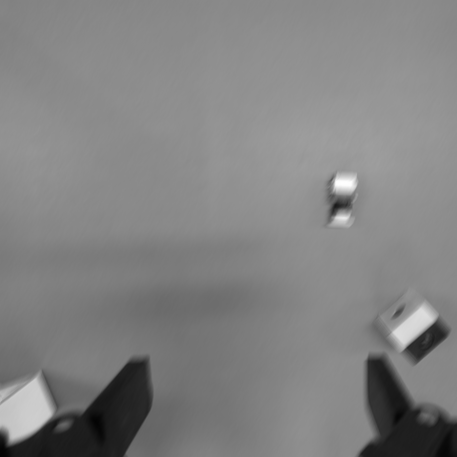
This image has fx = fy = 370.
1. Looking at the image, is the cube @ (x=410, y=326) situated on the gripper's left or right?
Right
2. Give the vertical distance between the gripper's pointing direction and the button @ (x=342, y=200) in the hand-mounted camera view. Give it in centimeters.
5.7 cm up
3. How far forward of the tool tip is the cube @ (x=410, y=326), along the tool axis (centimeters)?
Around 37.6 cm
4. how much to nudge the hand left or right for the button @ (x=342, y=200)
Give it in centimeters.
10.9 cm right
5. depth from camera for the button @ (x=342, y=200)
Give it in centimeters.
Around 58.0 cm
